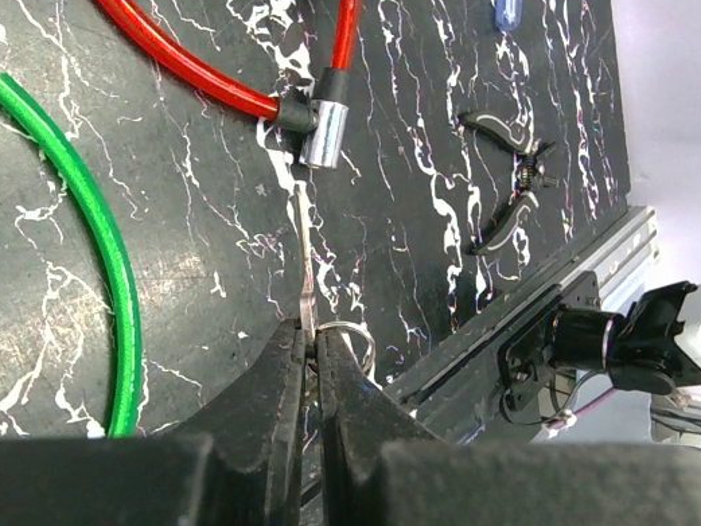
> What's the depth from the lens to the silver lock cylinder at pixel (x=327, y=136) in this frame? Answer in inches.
14.1
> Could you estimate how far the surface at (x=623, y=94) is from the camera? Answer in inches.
28.8
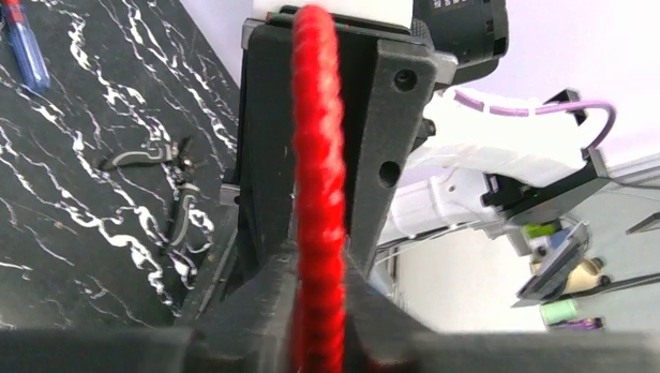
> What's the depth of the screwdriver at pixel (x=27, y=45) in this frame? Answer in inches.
16.7
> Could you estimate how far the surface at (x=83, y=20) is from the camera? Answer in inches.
20.1
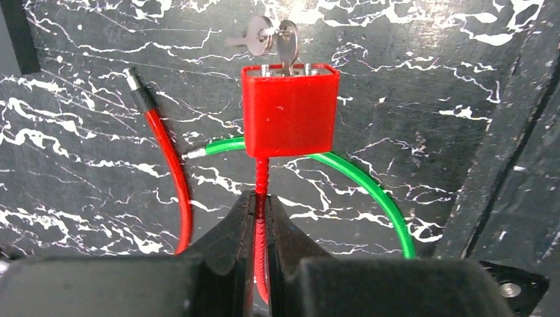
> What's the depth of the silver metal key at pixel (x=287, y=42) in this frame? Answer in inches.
4.3
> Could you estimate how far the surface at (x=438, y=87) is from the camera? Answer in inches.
11.5
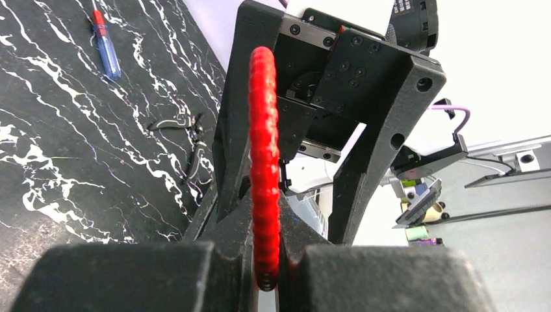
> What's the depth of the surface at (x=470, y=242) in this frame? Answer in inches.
106.9
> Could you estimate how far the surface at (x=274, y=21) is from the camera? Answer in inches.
5.5
